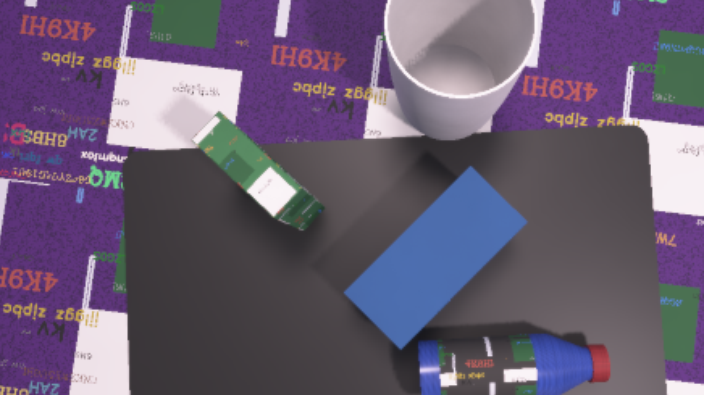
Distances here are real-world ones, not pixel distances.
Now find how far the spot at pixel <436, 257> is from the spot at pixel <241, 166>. 151 millimeters
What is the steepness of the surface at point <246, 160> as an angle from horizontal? 0 degrees
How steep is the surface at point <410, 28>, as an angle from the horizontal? 87 degrees
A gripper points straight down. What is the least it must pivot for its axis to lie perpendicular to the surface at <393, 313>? 0 degrees
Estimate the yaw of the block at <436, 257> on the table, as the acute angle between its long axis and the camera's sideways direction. 44 degrees
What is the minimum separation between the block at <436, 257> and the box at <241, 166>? 66 millimeters
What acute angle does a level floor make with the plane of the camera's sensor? 10 degrees
